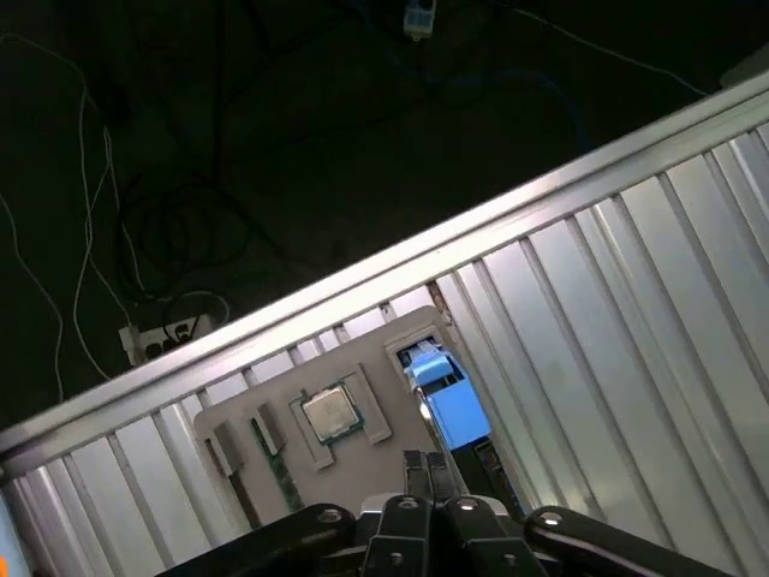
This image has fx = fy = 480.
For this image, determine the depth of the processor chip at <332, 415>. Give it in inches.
14 in

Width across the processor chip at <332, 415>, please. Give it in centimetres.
3 cm

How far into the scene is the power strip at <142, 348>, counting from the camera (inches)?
46 in

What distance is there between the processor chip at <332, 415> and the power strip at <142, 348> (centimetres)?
100 cm

